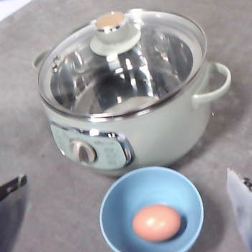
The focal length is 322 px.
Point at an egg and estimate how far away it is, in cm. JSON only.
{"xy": [156, 222], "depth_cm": 37.9}
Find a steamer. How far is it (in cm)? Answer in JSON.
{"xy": [162, 122], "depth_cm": 39.1}
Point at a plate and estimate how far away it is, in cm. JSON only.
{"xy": [112, 216], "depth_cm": 39.8}
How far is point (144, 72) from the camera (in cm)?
54.4
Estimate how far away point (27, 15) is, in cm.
91.8
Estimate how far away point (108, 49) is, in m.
0.43
